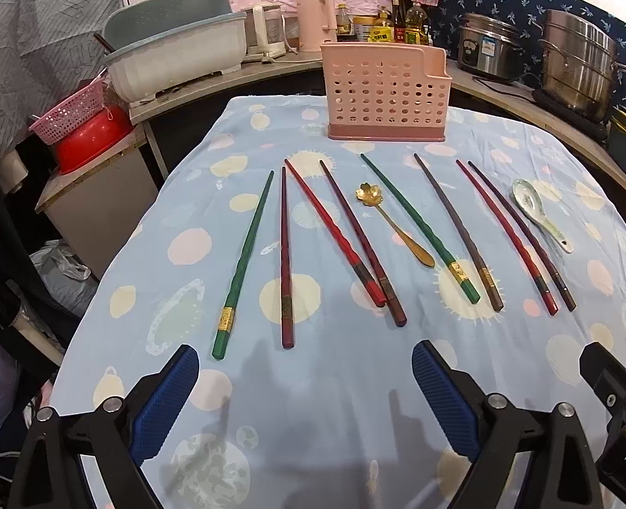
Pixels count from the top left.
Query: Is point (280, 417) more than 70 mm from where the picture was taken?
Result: yep
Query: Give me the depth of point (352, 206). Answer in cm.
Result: Roughly 28.0 cm.
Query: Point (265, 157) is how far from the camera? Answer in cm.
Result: Roughly 36.2 cm.
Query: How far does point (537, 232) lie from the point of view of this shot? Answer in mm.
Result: 235 mm from the camera.
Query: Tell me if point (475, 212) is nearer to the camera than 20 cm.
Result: nope
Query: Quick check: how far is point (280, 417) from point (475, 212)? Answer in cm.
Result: 26.6 cm
